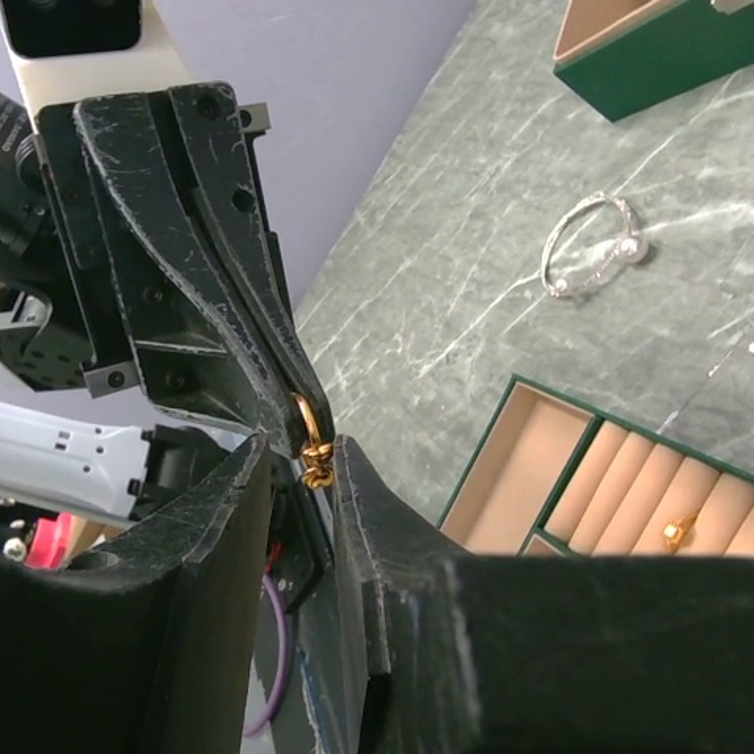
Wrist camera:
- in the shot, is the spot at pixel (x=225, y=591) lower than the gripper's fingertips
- yep
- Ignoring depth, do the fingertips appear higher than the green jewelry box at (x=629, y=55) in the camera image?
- nope
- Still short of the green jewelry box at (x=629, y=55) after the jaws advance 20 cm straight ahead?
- yep
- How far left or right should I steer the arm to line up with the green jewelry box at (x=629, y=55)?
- right: 17.9 cm
